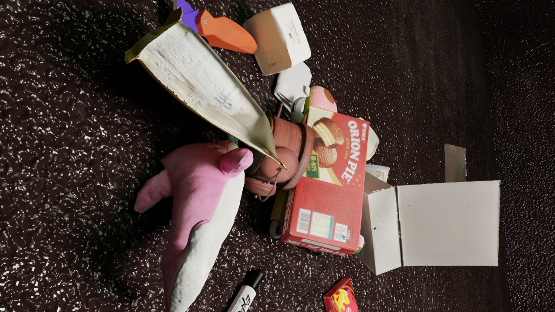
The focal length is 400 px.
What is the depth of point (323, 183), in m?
0.64
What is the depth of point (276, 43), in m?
0.69
